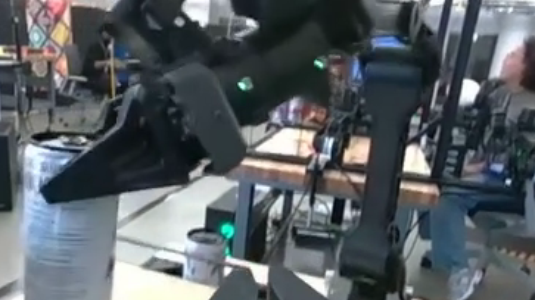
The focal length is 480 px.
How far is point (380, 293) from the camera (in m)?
0.709
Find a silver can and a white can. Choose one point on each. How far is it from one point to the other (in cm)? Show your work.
Silver can: at (205, 243), depth ~ 64.5 cm
White can: at (68, 230), depth ~ 28.6 cm
Gap across the image ~ 8.3 cm
Depth gap = 64.5 - 28.6 = 35.9 cm
Straight-line distance = sqrt(gap across the image**2 + depth gap**2) = sqrt(8.3**2 + 35.9**2) = 36.8 cm
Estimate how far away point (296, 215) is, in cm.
288.2
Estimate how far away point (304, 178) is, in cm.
175.1
